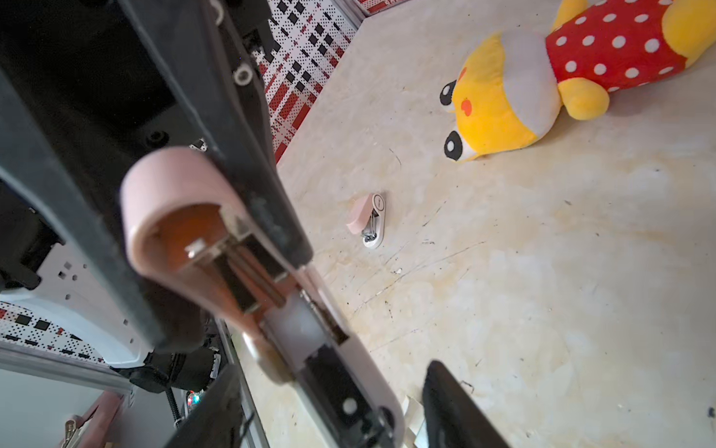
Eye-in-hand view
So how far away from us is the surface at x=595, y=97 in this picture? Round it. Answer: The surface at x=595, y=97 sits about 26 centimeters away.
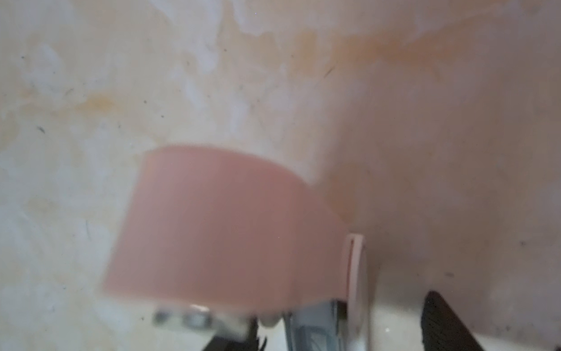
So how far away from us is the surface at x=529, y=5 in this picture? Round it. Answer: The surface at x=529, y=5 sits about 6 centimeters away.
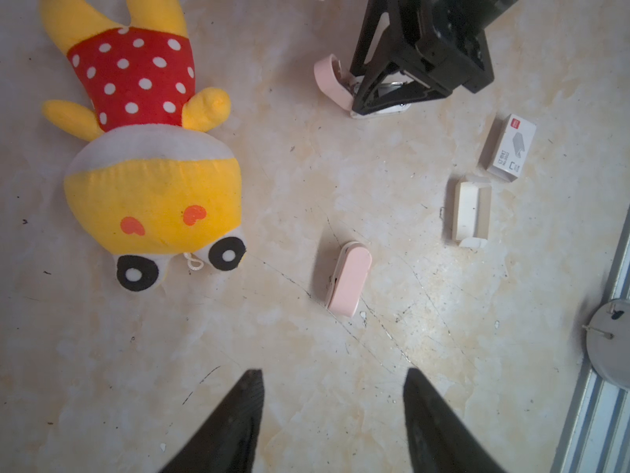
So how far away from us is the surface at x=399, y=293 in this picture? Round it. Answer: The surface at x=399, y=293 sits about 27 centimeters away.
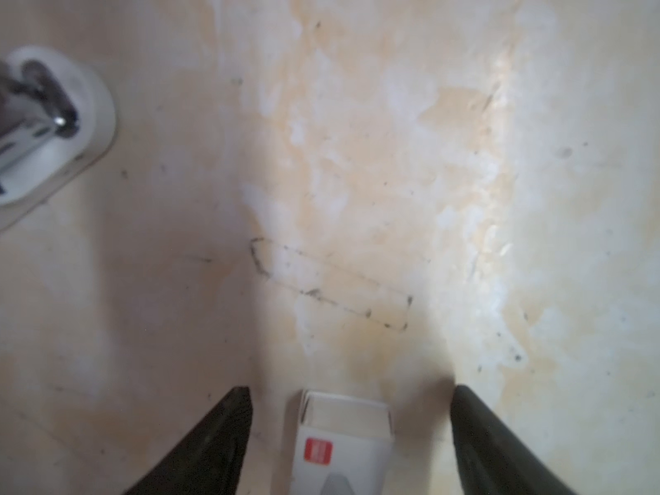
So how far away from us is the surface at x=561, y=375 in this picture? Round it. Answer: The surface at x=561, y=375 sits about 9 centimeters away.
